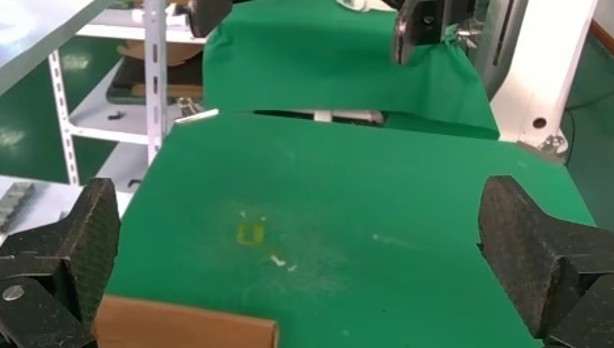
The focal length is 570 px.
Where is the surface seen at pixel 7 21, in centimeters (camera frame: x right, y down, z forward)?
(-25.9, -13.2, 46.6)

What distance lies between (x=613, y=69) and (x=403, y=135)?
3.032m

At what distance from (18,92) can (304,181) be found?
2128 millimetres

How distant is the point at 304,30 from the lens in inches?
53.46

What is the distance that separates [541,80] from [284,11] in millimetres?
963

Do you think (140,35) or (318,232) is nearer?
(318,232)

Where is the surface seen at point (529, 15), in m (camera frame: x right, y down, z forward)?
(0.683, -0.493, 1.805)

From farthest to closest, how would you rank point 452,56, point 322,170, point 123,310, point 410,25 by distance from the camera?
point 452,56
point 322,170
point 123,310
point 410,25

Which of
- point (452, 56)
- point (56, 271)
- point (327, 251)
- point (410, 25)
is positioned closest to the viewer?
point (56, 271)

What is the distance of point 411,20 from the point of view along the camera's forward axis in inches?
10.16

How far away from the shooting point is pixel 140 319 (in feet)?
1.726

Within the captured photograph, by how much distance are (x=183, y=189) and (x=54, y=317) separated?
0.665 metres

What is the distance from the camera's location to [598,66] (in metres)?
3.461

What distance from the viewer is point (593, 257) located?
125mm

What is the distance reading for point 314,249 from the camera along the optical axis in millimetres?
681

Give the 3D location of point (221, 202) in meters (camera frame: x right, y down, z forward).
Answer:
(-0.112, 0.036, 0.734)

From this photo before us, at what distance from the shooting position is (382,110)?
4.738 ft

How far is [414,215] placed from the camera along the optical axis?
752mm

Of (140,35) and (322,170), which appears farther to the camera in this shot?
(140,35)

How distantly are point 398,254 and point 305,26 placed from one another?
0.807m

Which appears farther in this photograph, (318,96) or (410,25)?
(318,96)

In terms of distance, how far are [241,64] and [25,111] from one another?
1.388m

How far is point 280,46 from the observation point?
137.1 centimetres
